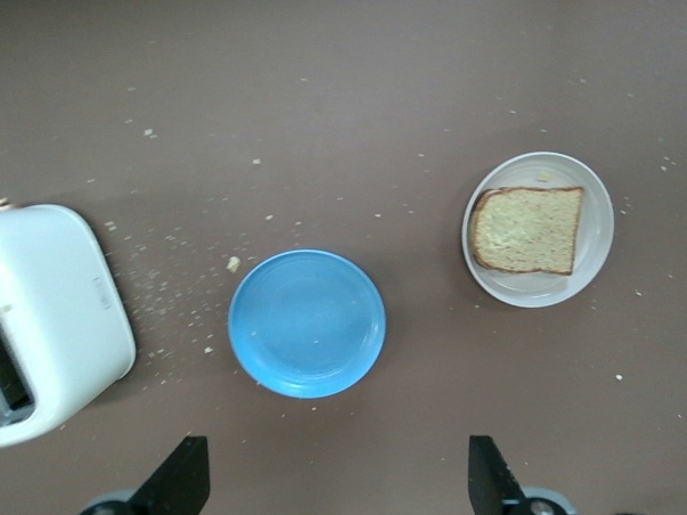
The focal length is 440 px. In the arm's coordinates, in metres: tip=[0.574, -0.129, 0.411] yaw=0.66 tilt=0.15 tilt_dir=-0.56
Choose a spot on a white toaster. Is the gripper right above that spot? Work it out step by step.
White toaster: pixel (66, 341)
Going straight down, the gripper lands at: (342, 252)
Error right in the picture ≈ -0.279 m
Error up in the picture ≈ -0.057 m
Picture right, in the arm's axes = (cos(yaw), sin(yaw)) = (cos(0.66), sin(0.66)) = (0.790, 0.613)
Picture up, in the arm's axes = (-sin(yaw), cos(yaw)) = (-0.613, 0.790)
Move = error right * picture right + error up * picture up = -0.279 * (0.790, 0.613) + (-0.057) * (-0.613, 0.790) = (-0.185, -0.216) m
Goal = tip + move = (0.574, -0.129) + (-0.185, -0.216) = (0.389, -0.345) m
Distance to move = sqrt((-0.185)^2 + (-0.216)^2) = 0.284 m
Lined up (within 0.02 m)? 0.284 >= 0.02, so no
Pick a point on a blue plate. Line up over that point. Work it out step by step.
Blue plate: pixel (308, 310)
Going straight down, the gripper lands at: (342, 252)
Error right in the picture ≈ -0.048 m
Error up in the picture ≈ -0.073 m
Picture right, in the arm's axes = (cos(yaw), sin(yaw)) = (cos(0.66), sin(0.66)) = (0.790, 0.613)
Picture up, in the arm's axes = (-sin(yaw), cos(yaw)) = (-0.613, 0.790)
Move = error right * picture right + error up * picture up = -0.048 * (0.790, 0.613) + (-0.073) * (-0.613, 0.790) = (0.007, -0.087) m
Goal = tip + move = (0.574, -0.129) + (0.007, -0.087) = (0.581, -0.216) m
Distance to move = sqrt(0.007^2 + (-0.087)^2) = 0.087 m
Lined up before moving (within 0.02 m)? 0.087 >= 0.02, so no
